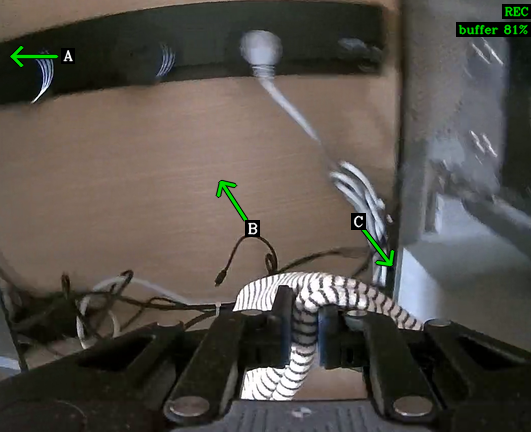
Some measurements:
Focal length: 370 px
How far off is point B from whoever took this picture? around 16.8 inches
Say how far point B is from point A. around 12.3 inches
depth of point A around 14.0 inches
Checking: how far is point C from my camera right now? around 15.9 inches
